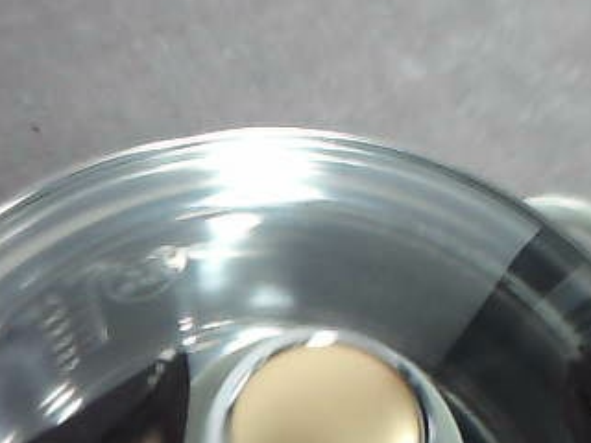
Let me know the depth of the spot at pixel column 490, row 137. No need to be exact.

roughly 18 inches

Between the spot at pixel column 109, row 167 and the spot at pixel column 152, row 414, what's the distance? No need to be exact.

roughly 7 inches

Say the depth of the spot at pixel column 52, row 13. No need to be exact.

roughly 19 inches

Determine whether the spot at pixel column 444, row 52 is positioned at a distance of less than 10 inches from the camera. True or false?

false

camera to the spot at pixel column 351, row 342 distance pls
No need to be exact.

roughly 7 inches

